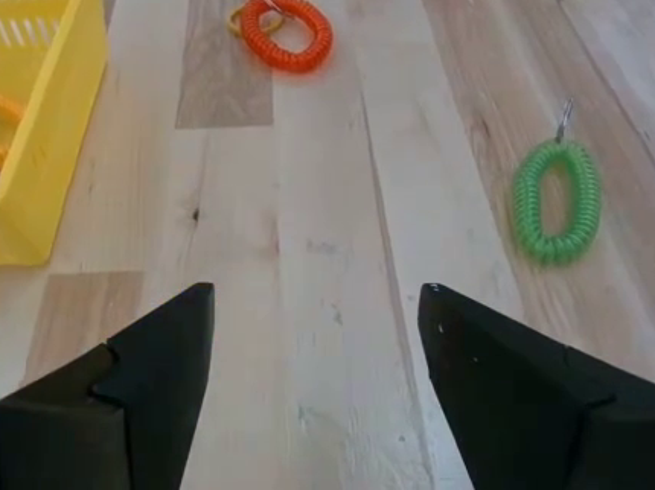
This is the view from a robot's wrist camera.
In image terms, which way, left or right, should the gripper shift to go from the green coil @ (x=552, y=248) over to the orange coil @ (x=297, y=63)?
left
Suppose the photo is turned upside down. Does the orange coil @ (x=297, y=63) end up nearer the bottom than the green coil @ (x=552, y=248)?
yes
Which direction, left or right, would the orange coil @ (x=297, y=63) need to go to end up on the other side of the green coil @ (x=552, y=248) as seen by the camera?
right
